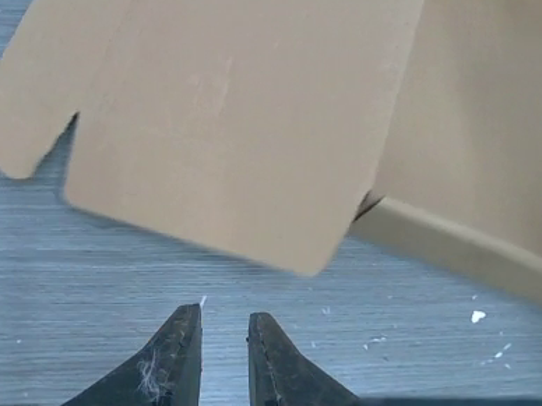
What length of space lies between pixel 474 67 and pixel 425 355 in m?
0.214

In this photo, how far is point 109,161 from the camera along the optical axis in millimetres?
293

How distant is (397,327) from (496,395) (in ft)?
0.260

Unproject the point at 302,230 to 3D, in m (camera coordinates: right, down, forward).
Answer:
(0.016, 0.015, 0.297)

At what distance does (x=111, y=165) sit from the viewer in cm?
29.4

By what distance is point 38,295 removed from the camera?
0.997 ft

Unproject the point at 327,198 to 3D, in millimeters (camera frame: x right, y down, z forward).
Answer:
(30, -2, 301)

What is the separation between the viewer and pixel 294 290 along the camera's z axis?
34.3 centimetres

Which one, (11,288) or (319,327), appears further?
(319,327)

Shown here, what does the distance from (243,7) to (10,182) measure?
6.71 inches

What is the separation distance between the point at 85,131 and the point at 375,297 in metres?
0.204

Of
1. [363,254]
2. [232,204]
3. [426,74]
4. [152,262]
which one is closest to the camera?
[232,204]

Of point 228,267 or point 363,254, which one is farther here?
point 363,254

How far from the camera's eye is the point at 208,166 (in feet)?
0.971

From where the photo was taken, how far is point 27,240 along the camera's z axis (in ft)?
1.023

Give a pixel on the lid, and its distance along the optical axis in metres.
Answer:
[226,69], 0.303 metres

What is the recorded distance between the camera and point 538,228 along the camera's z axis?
1.302 ft

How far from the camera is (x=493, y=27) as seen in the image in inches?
17.12
